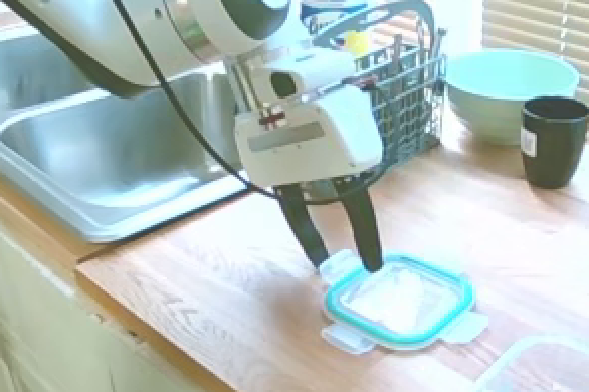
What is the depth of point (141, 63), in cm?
64.6
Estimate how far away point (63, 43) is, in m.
0.621
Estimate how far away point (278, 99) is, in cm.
70.9
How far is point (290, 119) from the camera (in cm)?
73.8
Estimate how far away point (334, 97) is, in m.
0.689
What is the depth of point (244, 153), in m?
0.832
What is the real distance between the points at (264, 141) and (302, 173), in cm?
6.5
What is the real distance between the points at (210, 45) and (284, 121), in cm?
13.1
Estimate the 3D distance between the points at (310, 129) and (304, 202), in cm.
11.5
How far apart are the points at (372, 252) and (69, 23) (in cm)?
33.1
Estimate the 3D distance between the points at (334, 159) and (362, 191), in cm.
4.9
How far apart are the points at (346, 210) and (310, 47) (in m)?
0.156
